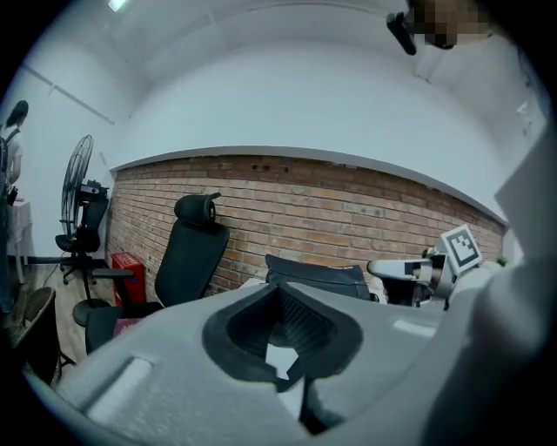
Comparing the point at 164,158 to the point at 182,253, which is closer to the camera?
the point at 182,253

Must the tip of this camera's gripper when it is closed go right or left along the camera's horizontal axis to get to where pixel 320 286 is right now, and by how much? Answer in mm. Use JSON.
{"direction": "right", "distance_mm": 101}

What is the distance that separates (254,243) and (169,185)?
83.8 cm

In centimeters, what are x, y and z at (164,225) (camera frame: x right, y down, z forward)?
(-84.3, 2.5, 79.9)

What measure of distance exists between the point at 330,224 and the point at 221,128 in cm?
81.4

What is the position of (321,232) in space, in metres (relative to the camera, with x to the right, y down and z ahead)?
(0.219, 0.052, 0.645)

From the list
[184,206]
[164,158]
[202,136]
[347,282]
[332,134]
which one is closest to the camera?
[347,282]

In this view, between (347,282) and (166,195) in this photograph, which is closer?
(347,282)

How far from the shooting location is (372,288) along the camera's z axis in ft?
1.45

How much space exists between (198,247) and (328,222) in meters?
0.62

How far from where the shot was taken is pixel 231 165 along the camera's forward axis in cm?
75.6

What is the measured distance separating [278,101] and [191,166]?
71.8 centimetres

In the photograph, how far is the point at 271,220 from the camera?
687mm

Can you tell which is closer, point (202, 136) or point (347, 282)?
point (347, 282)

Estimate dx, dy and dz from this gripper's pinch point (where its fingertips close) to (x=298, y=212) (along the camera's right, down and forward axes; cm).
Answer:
(9.4, -10.4, 56.2)

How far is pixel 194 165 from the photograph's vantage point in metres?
0.81

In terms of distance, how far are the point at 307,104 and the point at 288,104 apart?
10.4cm

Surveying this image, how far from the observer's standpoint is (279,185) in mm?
699

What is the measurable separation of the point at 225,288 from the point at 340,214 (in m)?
0.76

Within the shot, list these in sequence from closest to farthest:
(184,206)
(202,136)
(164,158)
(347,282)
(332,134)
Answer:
(347,282) < (332,134) < (184,206) < (202,136) < (164,158)

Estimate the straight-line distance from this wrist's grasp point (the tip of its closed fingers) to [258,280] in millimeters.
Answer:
610

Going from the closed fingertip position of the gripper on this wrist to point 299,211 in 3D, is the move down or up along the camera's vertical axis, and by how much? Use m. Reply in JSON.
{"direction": "up", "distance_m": 0.108}

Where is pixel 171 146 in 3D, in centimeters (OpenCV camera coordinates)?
(-74.5, -52.6, 69.5)

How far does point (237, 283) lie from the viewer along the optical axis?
67.9 centimetres

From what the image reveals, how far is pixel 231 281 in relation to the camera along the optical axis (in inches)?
27.02

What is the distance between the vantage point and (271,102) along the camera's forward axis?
1.960 feet

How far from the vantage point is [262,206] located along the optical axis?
702mm
